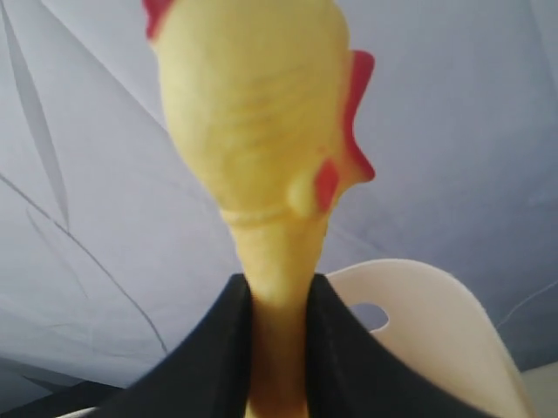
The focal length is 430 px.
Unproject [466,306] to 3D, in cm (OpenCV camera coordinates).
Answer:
(7.9, 4.8, 18.1)

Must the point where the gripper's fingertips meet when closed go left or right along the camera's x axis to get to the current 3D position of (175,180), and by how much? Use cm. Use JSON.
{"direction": "left", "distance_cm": 8.4}

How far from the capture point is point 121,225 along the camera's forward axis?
395 mm

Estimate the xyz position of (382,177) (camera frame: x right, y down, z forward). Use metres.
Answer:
(0.085, -0.011, 0.350)

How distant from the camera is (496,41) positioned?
27.4cm

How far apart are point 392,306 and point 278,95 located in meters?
0.178

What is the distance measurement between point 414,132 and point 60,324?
0.447 meters

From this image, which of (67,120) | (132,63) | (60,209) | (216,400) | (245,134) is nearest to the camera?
(216,400)

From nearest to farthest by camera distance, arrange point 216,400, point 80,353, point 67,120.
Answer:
point 216,400 → point 67,120 → point 80,353

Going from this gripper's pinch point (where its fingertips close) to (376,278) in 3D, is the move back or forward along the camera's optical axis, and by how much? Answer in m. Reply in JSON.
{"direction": "forward", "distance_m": 0.109}

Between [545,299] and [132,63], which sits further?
[545,299]

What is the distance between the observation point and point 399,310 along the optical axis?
9.02 inches

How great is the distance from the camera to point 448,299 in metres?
0.192

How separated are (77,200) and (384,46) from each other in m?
0.281

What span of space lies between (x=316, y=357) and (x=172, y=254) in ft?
1.148

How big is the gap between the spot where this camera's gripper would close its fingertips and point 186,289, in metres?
0.356

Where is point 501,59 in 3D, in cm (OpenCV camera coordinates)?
(14.6, -8.6, 28.2)

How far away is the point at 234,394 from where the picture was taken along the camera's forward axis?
0.074m

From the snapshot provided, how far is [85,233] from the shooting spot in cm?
40.4

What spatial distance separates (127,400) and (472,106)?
303 mm

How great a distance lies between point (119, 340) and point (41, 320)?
9.1 cm

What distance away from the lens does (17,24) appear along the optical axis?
0.277m

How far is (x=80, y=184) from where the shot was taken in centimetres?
36.4

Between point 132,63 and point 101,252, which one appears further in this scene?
point 101,252

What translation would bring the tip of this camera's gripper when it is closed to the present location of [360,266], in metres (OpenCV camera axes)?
(0.045, 0.009, 0.111)

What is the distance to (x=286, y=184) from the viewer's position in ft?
0.310

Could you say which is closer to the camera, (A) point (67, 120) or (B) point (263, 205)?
(B) point (263, 205)
